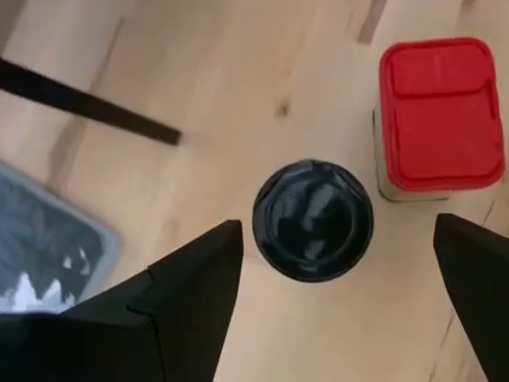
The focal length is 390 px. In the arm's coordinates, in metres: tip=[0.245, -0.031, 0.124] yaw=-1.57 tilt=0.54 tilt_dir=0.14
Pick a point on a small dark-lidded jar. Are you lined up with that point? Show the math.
Small dark-lidded jar: at (312, 219)
Spot straight below the gripper: (336, 238)
Offset right in the picture ≈ -0.008 m
Offset up in the picture ≈ 0.006 m
Picture right, in the arm's axes = (cos(yaw), sin(yaw)) = (cos(-1.57), sin(-1.57)) = (0.001, -1.000)
Picture up, in the arm's axes = (-sin(yaw), cos(yaw)) = (1.000, 0.001)
Move = offset right × picture right + offset up × picture up = -0.008 × (0.001, -1.000) + 0.006 × (1.000, 0.001) = (0.006, 0.008) m
Goal = tip + move = (0.245, -0.031) + (0.006, 0.008) = (0.251, -0.023) m
Length of the move = √(0.006² + 0.008²) = 0.010 m
Lined up (within 0.02 m)? 0.010 < 0.02, so yes
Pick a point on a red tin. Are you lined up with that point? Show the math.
Red tin: at (440, 117)
Spot straight below the gripper: (336, 238)
Offset right in the picture ≈ 0.044 m
Offset up in the picture ≈ 0.050 m
Picture right, in the arm's axes = (cos(yaw), sin(yaw)) = (cos(-1.57), sin(-1.57)) = (0.001, -1.000)
Picture up, in the arm's axes = (-sin(yaw), cos(yaw)) = (1.000, 0.001)
Move = offset right × picture right + offset up × picture up = 0.044 × (0.001, -1.000) + 0.050 × (1.000, 0.001) = (0.050, -0.044) m
Goal = tip + move = (0.245, -0.031) + (0.050, -0.044) = (0.295, -0.075) m
Length of the move = √(0.050² + (-0.044)²) = 0.067 m
Lined up (within 0.02 m)? 0.067 ≥ 0.02, so no
